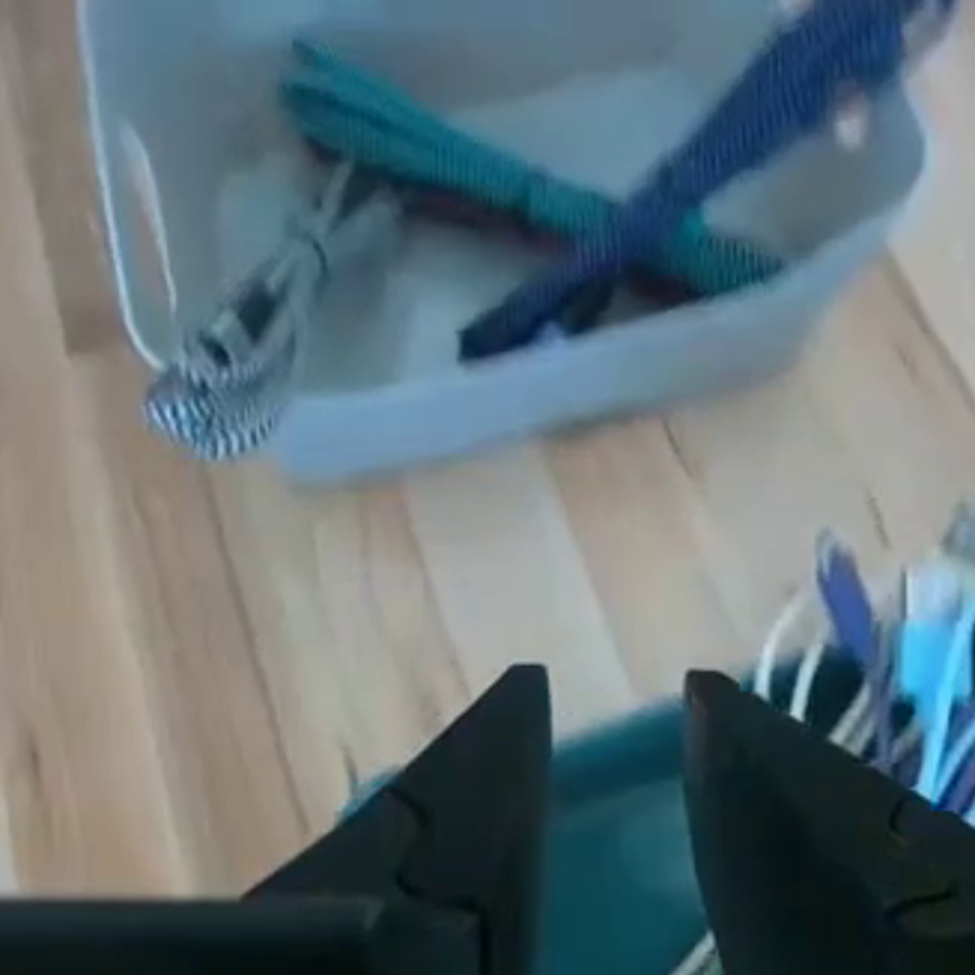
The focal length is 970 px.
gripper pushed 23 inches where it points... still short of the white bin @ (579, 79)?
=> nope
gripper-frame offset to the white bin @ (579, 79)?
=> right by 0.2 inches / up by 3.4 inches / forward by 10.2 inches
